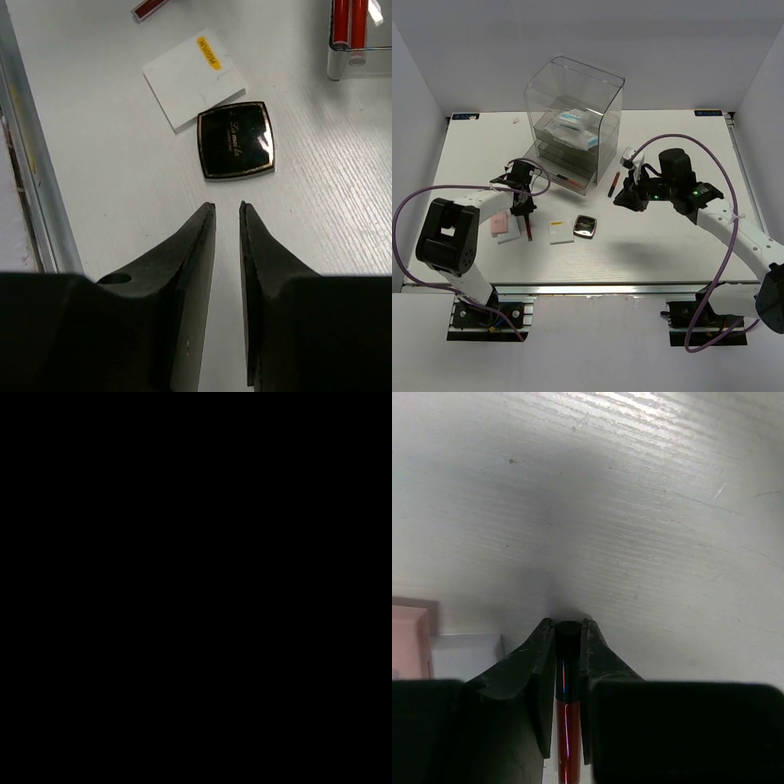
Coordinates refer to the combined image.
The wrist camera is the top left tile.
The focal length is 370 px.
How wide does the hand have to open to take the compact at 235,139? 3 inches.
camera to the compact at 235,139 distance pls 13 inches.
